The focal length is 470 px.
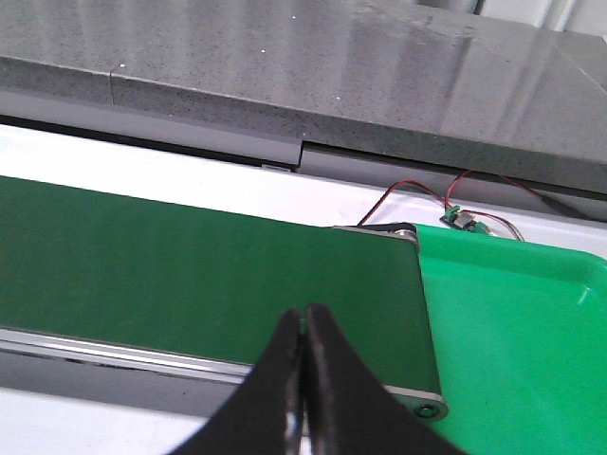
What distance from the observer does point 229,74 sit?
1.879 feet

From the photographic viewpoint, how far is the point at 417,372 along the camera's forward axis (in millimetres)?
309

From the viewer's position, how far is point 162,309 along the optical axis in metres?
0.32

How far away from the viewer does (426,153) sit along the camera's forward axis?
545 mm

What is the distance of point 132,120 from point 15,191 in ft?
0.67

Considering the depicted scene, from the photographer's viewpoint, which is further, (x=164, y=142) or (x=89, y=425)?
(x=164, y=142)

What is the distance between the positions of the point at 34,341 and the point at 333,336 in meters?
0.27

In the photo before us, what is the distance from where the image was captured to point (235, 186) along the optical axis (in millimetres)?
552

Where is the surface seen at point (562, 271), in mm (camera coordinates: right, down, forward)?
(275, 58, 493)

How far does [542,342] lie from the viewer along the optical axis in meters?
0.43

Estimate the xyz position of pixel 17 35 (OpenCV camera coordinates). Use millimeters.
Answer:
(-344, -220, 572)

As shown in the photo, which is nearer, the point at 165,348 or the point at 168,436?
the point at 165,348

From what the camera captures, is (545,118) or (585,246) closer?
(585,246)

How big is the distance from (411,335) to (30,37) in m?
0.56

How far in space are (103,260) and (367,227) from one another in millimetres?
223

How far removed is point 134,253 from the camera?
355 millimetres

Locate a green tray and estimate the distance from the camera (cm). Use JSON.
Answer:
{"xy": [512, 323], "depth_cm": 44.1}

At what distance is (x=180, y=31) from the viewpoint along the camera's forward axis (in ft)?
2.18
